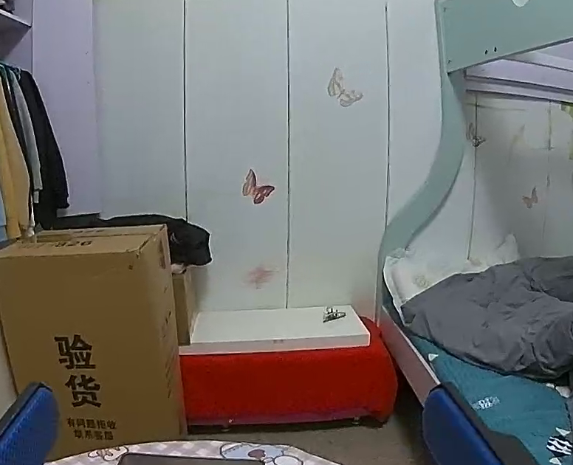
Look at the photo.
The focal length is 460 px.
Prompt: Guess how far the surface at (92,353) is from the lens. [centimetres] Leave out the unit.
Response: 107

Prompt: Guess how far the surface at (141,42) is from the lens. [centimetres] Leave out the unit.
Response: 158

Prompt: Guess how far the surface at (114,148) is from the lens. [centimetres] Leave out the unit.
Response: 165

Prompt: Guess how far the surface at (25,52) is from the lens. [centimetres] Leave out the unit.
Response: 145

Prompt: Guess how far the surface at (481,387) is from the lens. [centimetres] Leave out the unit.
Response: 111

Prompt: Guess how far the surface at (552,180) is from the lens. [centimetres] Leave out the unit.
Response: 182

